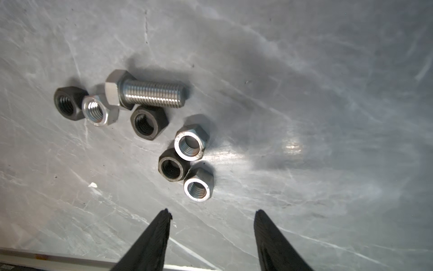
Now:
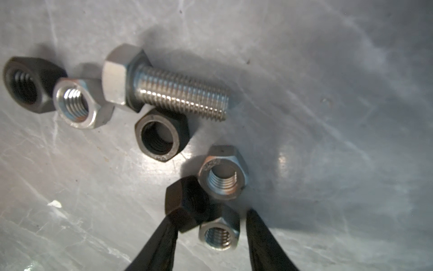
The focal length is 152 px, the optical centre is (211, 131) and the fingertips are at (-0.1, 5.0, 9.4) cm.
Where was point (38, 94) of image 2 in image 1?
[73, 108]
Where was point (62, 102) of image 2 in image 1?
[87, 111]
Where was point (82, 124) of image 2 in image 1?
[100, 123]
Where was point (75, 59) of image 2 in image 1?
[92, 83]
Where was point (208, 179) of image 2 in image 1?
[182, 149]
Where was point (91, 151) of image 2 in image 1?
[110, 142]
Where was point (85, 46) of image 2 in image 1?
[96, 74]
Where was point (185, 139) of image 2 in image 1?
[162, 123]
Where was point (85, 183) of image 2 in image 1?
[109, 166]
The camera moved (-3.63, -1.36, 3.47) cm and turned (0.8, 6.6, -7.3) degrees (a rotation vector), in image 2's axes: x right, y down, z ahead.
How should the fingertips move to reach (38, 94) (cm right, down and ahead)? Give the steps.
Match in image 1: (73, 108)
Lens distortion: small
With the camera's turn undone = (73, 108) rotated by (-0.8, -6.6, 7.3) degrees = (42, 87)
Shift in y = 87 - 94 = -7 px, too small to triangulate
Depth ~ 7.5 cm
Right of the camera = (x - centre x) * depth / focal length = (38 - 211) * 7.5 / 152 = -8.5 cm
Down from the camera = (y - centre y) * depth / focal length = (94 - 131) * 7.5 / 152 = -1.8 cm
From the fingertips = (right, down, depth) - fingertips = (-8.5, -1.8, 7.5) - (-0.1, 5.0, 9.4) = (-8.4, -6.8, -1.9) cm
Would the fingertips close on that exact spot? no
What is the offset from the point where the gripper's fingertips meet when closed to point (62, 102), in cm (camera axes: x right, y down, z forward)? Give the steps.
Match in image 1: (87, 111)
Lens distortion: small
With the camera's turn undone = (87, 111) rotated by (-0.8, -6.6, 7.3) degrees = (59, 93)
Shift in y = 93 - 102 = -9 px, too small to triangulate
Depth ~ 7.7 cm
Right of the camera = (x - centre x) * depth / focal length = (62 - 211) * 7.7 / 152 = -7.5 cm
Down from the camera = (y - centre y) * depth / focal length = (102 - 131) * 7.7 / 152 = -1.5 cm
From the fingertips = (right, down, depth) - fingertips = (-7.5, -1.5, 7.7) - (-0.1, 5.0, 9.4) = (-7.4, -6.5, -1.7) cm
Would the fingertips close on that exact spot? no
